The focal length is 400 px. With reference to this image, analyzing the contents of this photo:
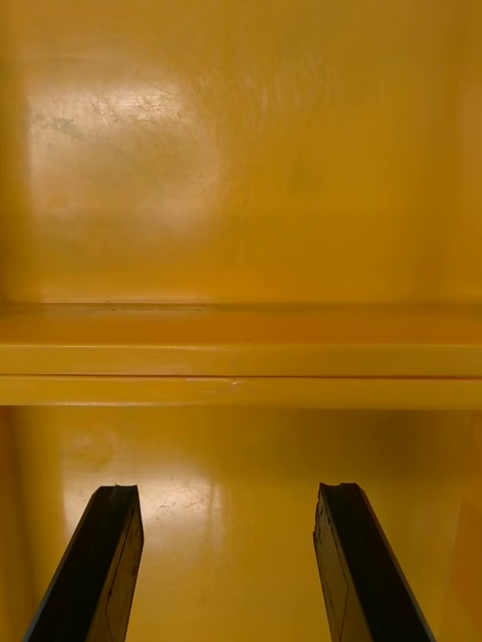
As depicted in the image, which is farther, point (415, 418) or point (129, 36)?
point (415, 418)

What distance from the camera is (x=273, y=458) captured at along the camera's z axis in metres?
0.258

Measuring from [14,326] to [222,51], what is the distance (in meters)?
0.182

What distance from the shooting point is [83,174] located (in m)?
0.221

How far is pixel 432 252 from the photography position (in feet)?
0.749

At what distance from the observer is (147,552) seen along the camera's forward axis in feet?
0.908

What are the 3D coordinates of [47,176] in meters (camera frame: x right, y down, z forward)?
(-0.104, -0.077, 0.222)

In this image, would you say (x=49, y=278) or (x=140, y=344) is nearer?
(x=140, y=344)

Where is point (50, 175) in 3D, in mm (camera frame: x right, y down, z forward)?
(-102, -77, 222)

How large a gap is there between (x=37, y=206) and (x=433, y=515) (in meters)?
0.323

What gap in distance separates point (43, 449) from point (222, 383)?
15.6 centimetres

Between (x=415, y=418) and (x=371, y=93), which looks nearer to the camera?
(x=371, y=93)

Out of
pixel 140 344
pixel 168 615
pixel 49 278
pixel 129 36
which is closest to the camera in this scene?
pixel 140 344

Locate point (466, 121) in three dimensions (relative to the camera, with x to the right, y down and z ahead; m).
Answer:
(0.128, -0.103, 0.212)

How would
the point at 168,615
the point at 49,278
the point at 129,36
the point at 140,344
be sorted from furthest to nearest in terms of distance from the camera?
the point at 168,615 → the point at 49,278 → the point at 129,36 → the point at 140,344

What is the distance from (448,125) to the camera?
0.212m

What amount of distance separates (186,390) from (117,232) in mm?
105

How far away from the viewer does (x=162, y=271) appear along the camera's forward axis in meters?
0.233

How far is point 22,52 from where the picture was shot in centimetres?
20.7

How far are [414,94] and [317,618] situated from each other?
35.3 cm

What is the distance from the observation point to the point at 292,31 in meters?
0.203

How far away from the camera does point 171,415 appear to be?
0.252 metres

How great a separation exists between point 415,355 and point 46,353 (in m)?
0.166
